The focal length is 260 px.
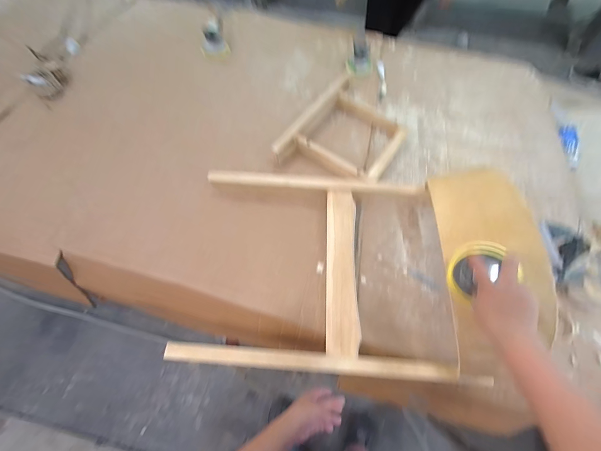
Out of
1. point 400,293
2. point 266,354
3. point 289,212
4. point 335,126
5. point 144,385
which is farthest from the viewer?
point 144,385

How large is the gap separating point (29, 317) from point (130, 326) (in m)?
0.543

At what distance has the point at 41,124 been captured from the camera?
0.911m

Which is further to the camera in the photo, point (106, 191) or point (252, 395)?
point (252, 395)

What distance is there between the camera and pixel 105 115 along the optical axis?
0.883 meters

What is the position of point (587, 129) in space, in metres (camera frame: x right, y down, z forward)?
(1.176, -0.391, 1.074)

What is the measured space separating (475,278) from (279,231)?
49.5 cm

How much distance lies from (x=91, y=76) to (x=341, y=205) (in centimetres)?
99.7

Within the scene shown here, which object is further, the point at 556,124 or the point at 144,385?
the point at 144,385

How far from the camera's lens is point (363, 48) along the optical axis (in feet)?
3.424

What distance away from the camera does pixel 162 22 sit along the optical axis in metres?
1.030

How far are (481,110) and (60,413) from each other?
2.228 m

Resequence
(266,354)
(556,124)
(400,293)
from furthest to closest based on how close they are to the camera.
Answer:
(556,124)
(400,293)
(266,354)

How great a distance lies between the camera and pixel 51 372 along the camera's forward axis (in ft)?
4.216

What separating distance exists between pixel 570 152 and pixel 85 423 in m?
2.308

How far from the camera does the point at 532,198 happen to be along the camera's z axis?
87.2 cm

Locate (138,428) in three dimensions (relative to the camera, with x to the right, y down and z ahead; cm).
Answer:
(-71.7, 89.7, 115.4)

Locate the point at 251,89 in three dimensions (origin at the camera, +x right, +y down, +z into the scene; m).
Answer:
(-0.192, -0.527, 1.011)

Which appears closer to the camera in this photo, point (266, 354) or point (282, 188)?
point (266, 354)

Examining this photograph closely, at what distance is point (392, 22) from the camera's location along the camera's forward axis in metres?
1.517

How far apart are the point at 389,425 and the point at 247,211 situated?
112.0 cm

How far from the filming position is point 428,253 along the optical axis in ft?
2.521

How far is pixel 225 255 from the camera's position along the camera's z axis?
747 millimetres
